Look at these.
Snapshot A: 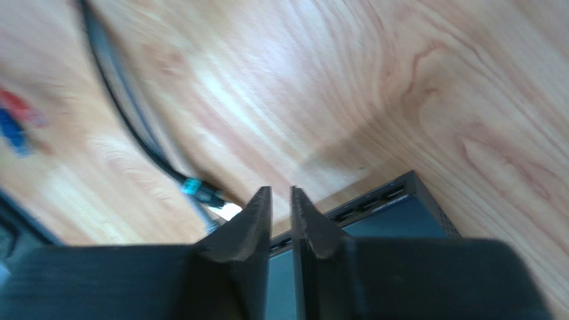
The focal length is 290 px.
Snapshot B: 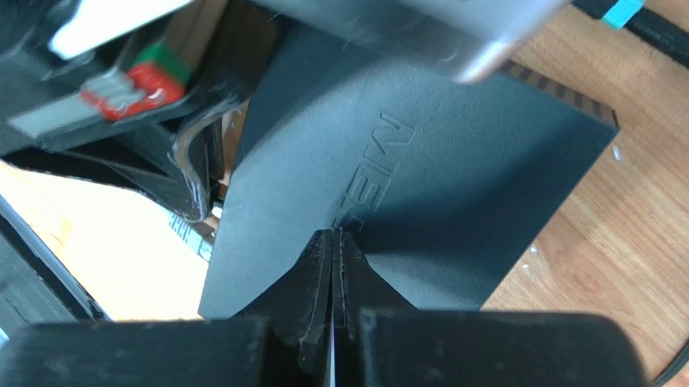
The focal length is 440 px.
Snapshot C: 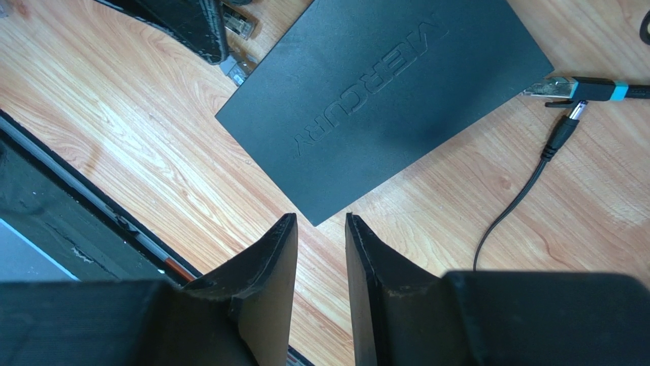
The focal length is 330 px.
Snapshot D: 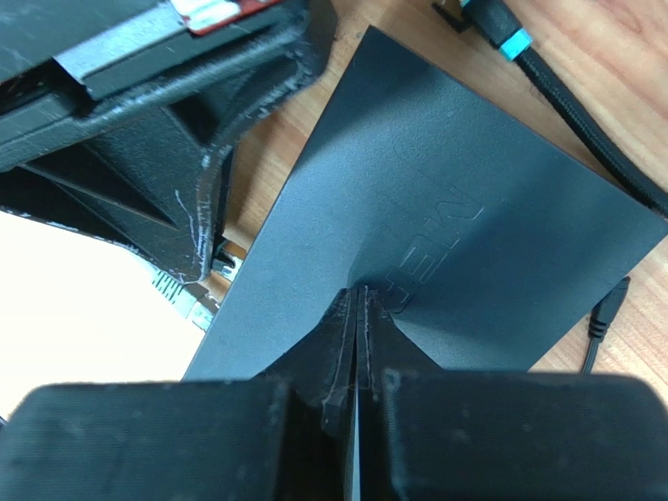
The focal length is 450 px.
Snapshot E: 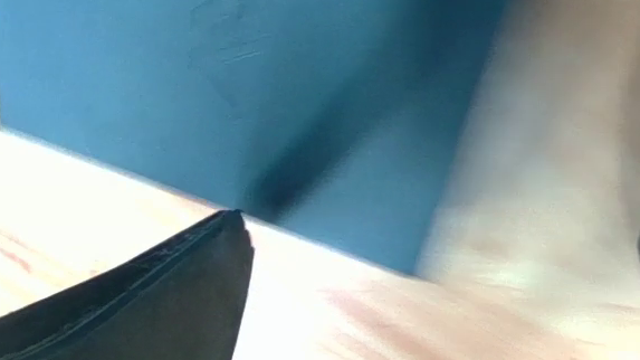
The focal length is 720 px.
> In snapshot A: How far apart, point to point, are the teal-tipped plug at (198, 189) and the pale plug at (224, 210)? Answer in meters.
0.025 meters.
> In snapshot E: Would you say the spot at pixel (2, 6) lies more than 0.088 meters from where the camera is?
Yes.
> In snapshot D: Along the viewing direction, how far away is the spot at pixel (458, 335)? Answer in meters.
0.145 meters.
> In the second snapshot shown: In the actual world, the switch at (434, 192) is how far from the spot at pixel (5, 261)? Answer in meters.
0.371 meters.
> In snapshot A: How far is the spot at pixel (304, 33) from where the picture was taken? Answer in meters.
0.136 meters.
